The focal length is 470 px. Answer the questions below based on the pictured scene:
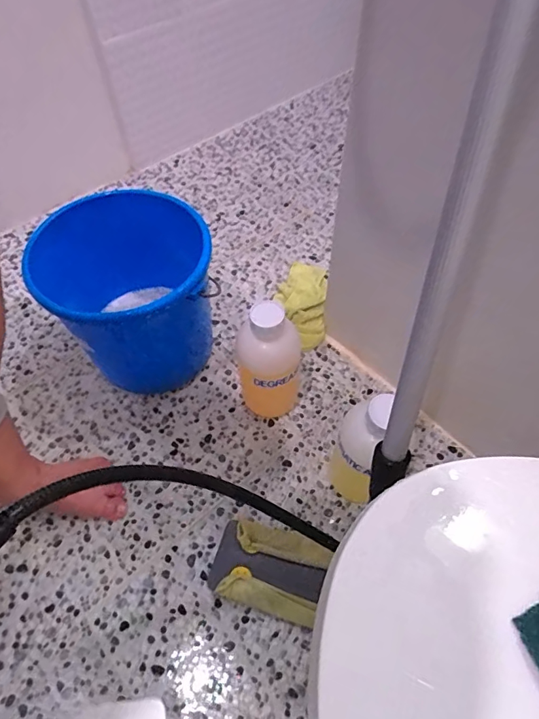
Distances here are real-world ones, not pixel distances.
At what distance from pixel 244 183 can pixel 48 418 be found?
2.319 ft

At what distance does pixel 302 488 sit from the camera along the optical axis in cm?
72.0

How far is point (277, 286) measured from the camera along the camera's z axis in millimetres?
937

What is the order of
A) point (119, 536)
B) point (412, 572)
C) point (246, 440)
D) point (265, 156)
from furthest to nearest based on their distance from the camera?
point (265, 156) → point (246, 440) → point (119, 536) → point (412, 572)

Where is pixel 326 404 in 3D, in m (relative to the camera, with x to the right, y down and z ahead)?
(0.097, 0.076, 0.793)

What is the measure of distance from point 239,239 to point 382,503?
83.6 centimetres

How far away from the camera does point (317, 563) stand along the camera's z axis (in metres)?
0.64

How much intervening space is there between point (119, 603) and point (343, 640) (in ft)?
1.63

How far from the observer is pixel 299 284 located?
2.986 ft

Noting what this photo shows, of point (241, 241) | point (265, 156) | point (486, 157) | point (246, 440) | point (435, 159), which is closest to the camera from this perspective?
point (486, 157)

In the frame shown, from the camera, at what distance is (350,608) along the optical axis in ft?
0.84

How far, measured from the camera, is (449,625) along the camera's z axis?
248 millimetres

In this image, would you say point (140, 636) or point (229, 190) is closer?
point (140, 636)

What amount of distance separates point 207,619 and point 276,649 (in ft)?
0.32

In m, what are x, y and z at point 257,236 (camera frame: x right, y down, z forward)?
(-0.027, -0.270, 1.034)

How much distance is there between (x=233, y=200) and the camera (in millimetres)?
1109

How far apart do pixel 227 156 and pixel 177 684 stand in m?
1.11

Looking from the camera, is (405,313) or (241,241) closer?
(405,313)

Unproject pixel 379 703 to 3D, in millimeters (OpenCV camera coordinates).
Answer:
(55, 173, 236)

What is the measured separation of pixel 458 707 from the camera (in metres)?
0.23

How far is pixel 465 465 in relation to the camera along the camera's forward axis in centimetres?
30.1

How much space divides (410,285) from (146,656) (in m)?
0.63

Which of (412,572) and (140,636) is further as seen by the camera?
(140,636)
